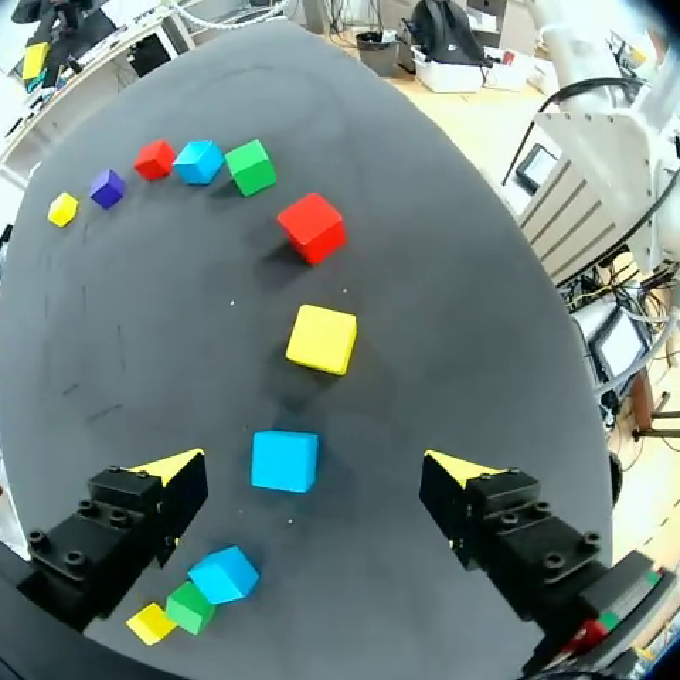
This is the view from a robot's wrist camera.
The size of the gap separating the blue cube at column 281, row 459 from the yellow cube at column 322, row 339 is 1.3 inches.
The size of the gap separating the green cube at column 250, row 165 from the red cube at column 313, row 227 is 2.1 inches.
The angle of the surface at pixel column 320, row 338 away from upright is 90°.
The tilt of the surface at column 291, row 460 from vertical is 88°.
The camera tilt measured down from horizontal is 77°.
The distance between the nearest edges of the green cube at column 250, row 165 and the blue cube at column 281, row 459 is 7.0 inches.
